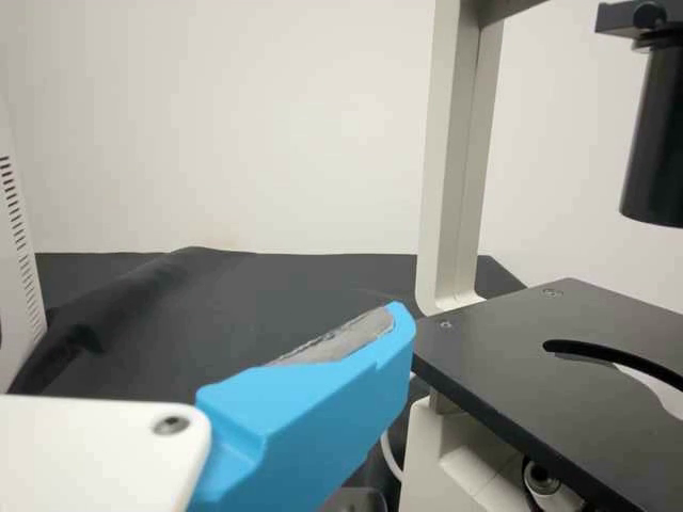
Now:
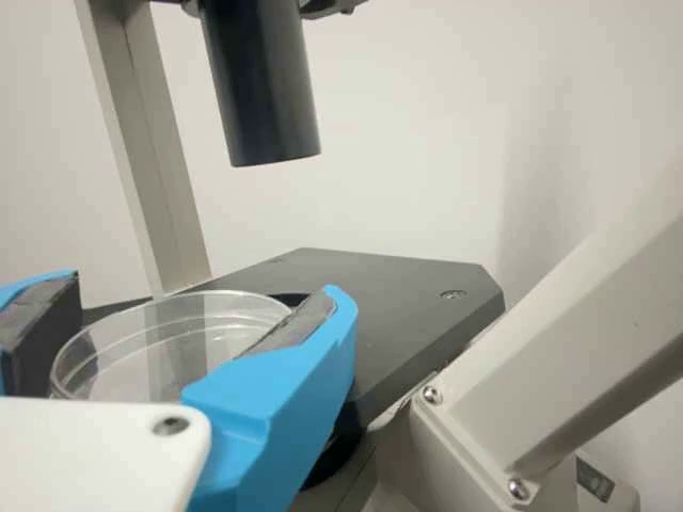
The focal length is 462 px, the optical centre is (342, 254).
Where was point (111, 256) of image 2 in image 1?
[281, 219]
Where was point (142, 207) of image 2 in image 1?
[441, 211]
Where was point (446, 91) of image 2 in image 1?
out of view
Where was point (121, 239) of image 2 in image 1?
[293, 206]
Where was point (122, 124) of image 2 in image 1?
[449, 128]
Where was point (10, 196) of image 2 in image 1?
[208, 149]
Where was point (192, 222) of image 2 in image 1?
[474, 232]
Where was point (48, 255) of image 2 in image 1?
[228, 207]
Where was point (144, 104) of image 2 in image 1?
[472, 110]
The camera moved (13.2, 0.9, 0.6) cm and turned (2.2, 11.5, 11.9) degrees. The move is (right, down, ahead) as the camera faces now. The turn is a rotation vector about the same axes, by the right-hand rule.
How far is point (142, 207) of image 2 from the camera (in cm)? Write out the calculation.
Match in image 1: (441, 211)
Lens distortion: small
Corrected for the turn = (441, 211) rotated by (-2.2, -11.5, -11.9) degrees = (338, 220)
Disparity in x = 338 - 142 = 196 px
Pixels from centre = 338 - 342 = -4 px
Depth = (focal length × move right - pixels from centre × move ahead) / disparity = (462 × 13.2 - (-4) × 0.6) / 196 = (6098.4 - (-2.4)) / 196 = 6100.8 / 196 = 31.1 cm
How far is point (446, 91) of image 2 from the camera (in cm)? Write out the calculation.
Match in image 1: out of view, so can't triangulate
Estimated depth ≈ 41.9 cm
